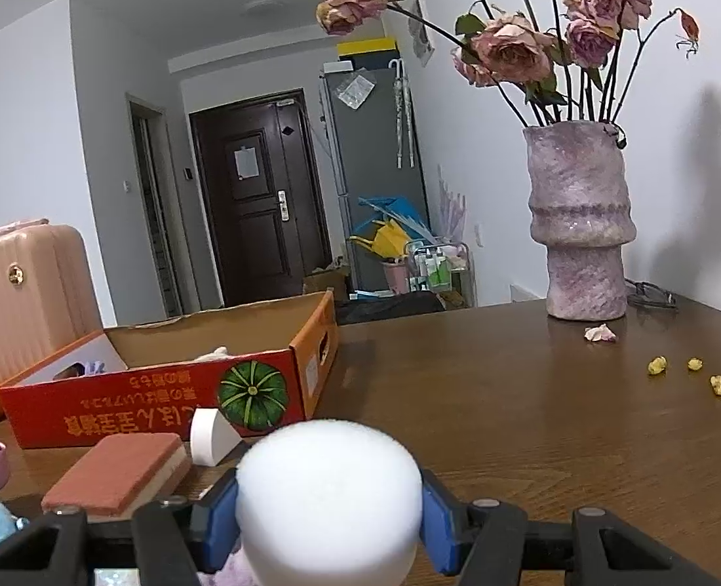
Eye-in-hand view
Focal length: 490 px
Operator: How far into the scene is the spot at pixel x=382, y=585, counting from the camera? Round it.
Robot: It's roughly 10 centimeters from the lens.
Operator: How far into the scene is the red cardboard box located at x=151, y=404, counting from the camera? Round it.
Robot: It's roughly 37 centimeters from the lens.
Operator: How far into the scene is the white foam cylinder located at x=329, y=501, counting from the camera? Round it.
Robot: It's roughly 11 centimeters from the lens.
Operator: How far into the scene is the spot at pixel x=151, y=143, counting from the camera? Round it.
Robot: It's roughly 388 centimeters from the lens.
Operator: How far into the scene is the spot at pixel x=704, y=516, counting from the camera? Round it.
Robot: It's roughly 19 centimeters from the lens.
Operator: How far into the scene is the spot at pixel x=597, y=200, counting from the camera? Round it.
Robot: It's roughly 51 centimeters from the lens.
